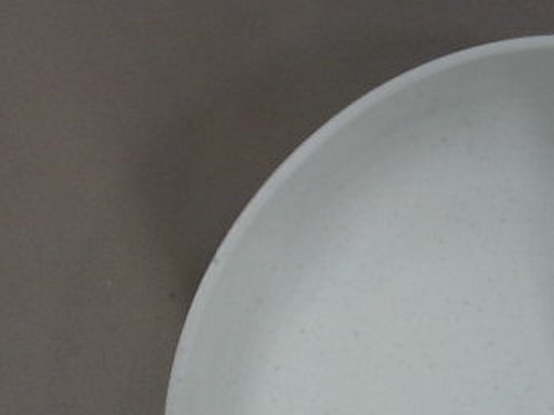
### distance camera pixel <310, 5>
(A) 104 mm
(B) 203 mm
B

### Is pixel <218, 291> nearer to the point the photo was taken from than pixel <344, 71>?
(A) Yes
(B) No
A

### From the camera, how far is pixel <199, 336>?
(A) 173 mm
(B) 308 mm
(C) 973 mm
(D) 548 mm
A

